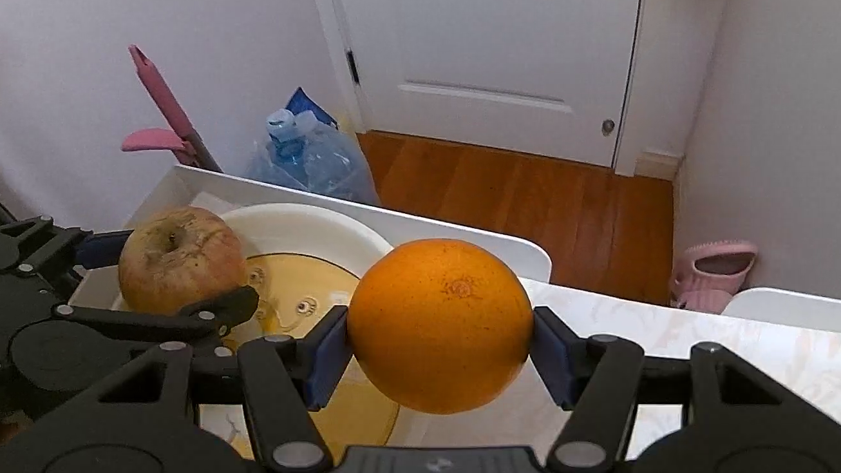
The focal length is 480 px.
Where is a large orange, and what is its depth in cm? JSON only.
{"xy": [439, 318], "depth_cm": 11.6}
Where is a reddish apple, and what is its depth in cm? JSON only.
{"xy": [181, 257], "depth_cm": 20.6}
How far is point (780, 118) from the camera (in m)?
0.542
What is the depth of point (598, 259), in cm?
116.3
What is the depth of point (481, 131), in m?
1.386
